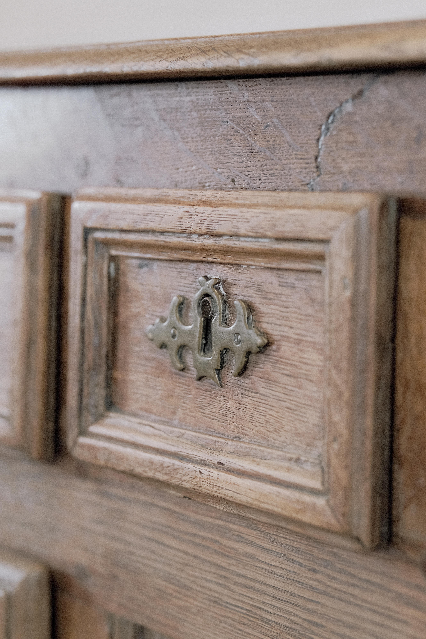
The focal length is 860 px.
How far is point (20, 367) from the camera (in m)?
0.488
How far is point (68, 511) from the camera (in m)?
0.505
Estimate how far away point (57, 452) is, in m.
0.504
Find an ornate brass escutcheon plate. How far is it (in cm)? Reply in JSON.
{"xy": [207, 331], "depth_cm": 42.5}
